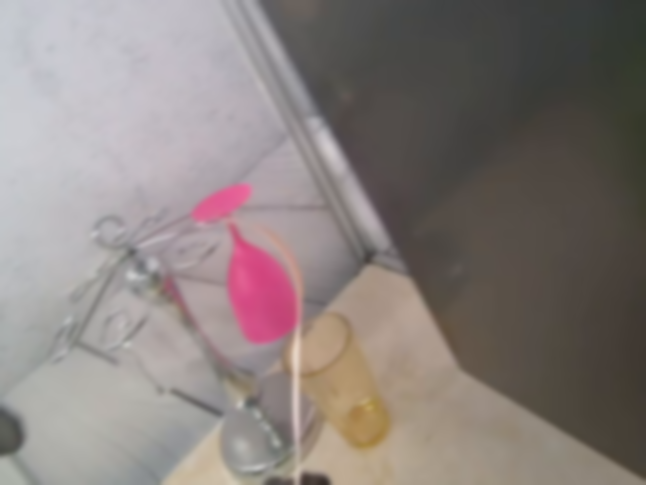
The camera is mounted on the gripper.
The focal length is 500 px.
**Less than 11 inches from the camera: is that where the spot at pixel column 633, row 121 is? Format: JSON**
{"result": true}

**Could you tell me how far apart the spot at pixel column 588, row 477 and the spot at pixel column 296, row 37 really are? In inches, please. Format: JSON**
{"result_in": 16.4}

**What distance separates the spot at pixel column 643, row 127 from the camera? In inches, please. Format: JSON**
{"result_in": 5.5}

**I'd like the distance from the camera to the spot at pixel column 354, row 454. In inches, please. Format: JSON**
{"result_in": 22.3}

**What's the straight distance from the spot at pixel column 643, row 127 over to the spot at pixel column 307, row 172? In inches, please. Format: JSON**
{"result_in": 24.0}

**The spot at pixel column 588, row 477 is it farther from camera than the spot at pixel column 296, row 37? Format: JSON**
{"result": true}

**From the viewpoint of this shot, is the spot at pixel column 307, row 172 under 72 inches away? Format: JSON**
{"result": true}

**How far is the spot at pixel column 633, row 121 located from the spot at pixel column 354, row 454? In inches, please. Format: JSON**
{"result_in": 19.5}

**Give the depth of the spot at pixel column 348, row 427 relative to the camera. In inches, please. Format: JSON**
{"result_in": 21.8}

